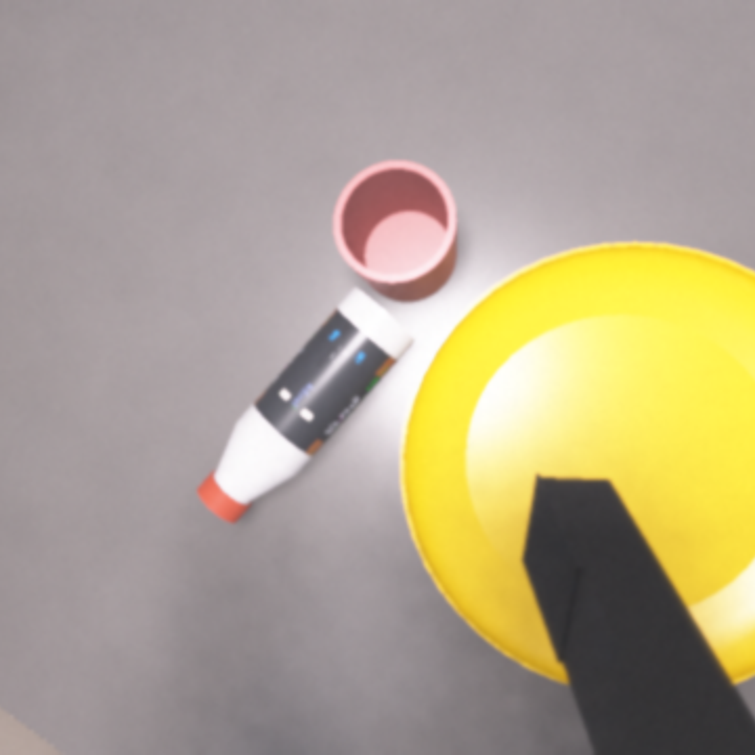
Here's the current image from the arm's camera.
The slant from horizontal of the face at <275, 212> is 0°.
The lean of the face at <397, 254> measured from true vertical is 90°.
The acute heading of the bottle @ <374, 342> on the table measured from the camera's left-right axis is 48°.
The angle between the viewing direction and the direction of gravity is 7°.
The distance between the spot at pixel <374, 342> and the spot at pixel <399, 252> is 0.069 metres.
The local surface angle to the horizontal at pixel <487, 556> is 14°.
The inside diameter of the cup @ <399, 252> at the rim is 0.052 metres.
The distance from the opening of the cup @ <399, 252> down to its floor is 0.083 metres.
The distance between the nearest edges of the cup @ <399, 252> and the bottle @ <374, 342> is 0.006 metres.
